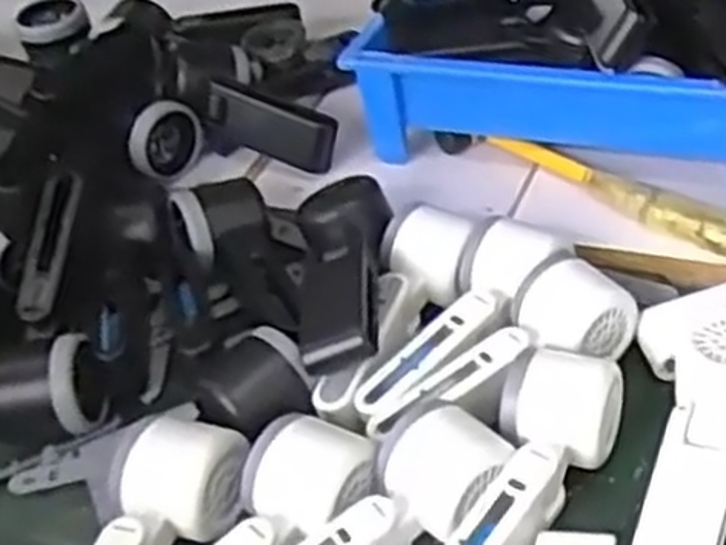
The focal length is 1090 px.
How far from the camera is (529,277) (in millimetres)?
639

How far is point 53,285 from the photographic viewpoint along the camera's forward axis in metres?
0.702

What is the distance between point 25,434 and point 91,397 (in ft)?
0.141

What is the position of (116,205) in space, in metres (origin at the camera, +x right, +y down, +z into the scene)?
(-0.166, -0.046, 0.788)

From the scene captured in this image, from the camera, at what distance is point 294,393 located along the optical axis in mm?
621

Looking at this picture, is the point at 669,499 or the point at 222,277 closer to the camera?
the point at 669,499

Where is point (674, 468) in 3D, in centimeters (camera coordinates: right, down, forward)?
(15.6, 9.9, 52.8)

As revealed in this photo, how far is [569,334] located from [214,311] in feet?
0.814

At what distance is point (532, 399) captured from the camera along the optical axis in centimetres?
56.3

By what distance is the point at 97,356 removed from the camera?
680 millimetres

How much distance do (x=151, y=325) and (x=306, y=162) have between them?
168mm

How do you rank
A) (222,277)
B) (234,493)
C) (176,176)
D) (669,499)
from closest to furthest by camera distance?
(669,499) < (234,493) < (222,277) < (176,176)

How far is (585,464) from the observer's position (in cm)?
55.5

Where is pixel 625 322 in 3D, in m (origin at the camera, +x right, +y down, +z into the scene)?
(0.151, 0.029, 0.613)

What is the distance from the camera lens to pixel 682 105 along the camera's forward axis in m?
0.687

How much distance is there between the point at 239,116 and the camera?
826 millimetres

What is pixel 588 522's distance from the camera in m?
0.565

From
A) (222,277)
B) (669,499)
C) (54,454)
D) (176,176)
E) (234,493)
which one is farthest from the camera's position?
(176,176)

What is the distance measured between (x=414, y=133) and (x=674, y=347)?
0.291 metres

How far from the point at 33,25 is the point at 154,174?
9.48 inches

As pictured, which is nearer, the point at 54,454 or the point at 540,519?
the point at 540,519

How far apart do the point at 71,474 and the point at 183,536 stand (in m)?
0.116

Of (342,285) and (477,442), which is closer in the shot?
(477,442)
